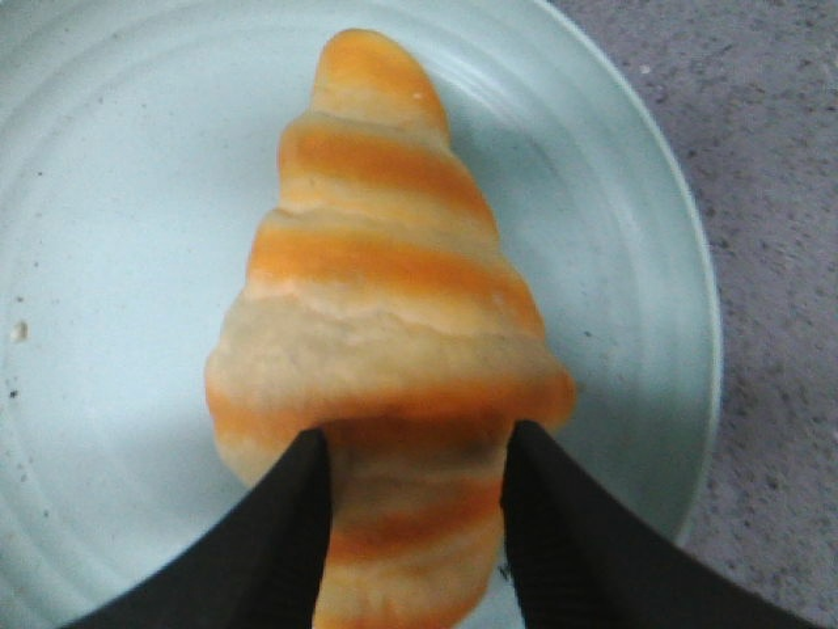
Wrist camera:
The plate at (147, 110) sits 11.8 centimetres from the gripper's fingertips.
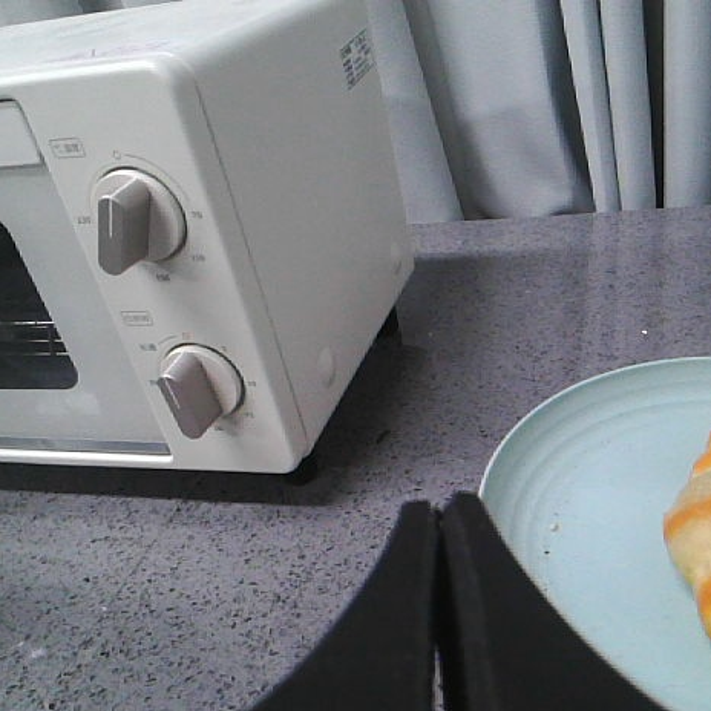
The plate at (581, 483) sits 23.3 centimetres from the gripper's fingertips.
